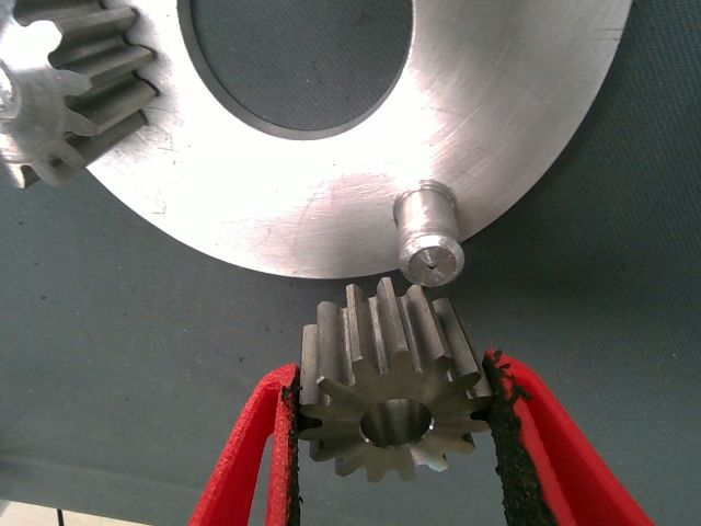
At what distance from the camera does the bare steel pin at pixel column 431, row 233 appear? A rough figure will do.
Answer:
9 centimetres
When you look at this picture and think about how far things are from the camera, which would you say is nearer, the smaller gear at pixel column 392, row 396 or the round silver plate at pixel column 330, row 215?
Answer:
the smaller gear
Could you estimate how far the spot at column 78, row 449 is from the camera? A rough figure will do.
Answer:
20 centimetres
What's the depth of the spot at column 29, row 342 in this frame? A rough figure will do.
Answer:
16 centimetres
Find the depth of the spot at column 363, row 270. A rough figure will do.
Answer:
13 centimetres
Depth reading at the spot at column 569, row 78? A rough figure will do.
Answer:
9 centimetres
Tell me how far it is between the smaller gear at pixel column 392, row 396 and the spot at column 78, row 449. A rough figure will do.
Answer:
20 centimetres
